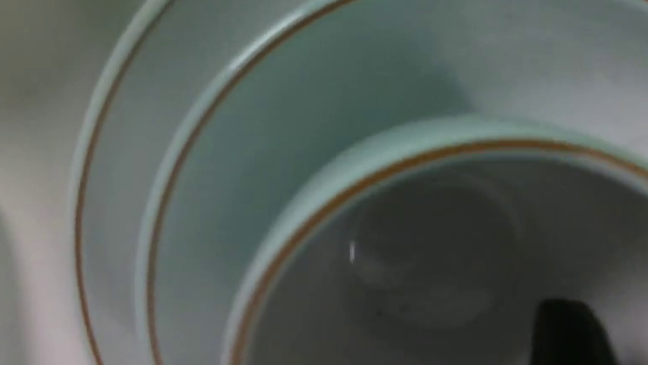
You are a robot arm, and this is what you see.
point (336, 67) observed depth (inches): 7
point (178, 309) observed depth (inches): 8
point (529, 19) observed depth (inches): 6
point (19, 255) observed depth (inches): 8
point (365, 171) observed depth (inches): 7
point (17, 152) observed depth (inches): 8
